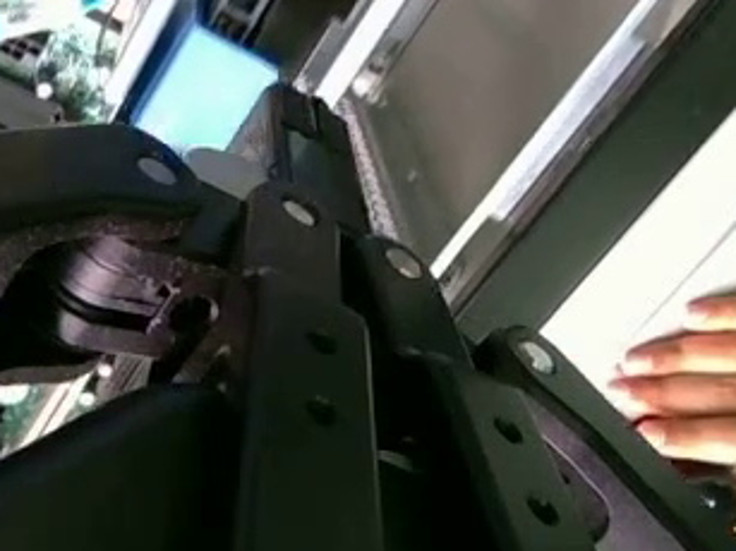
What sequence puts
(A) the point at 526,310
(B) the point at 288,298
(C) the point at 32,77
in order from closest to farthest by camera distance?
(B) the point at 288,298 → (A) the point at 526,310 → (C) the point at 32,77

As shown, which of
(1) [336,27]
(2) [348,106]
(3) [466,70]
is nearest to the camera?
(1) [336,27]

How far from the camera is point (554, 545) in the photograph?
8.6 cm

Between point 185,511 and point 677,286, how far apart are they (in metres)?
0.40

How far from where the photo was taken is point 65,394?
15.51 inches

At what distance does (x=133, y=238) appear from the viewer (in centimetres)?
10.7

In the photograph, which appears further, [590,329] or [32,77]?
[590,329]

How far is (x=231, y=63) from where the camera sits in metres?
0.19

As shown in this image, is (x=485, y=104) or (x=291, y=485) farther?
(x=485, y=104)

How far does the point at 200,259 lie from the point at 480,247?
0.348 feet

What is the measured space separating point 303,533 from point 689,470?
0.41 metres

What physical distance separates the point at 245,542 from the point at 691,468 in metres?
0.42

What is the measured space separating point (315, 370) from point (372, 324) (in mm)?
30

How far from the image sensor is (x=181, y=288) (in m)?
0.11

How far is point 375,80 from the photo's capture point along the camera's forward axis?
1.176 ft

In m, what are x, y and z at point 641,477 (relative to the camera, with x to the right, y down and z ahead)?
(0.030, 0.023, 0.113)

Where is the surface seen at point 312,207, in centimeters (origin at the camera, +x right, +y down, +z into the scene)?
(-0.7, -0.9, 12.5)

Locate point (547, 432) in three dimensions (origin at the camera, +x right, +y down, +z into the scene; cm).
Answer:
(2.1, 1.9, 12.0)

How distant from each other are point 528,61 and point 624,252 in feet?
0.61

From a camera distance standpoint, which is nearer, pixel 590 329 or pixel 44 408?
pixel 44 408

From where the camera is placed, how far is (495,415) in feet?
0.33

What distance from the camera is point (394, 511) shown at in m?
0.09

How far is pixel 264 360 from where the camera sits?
8.7cm
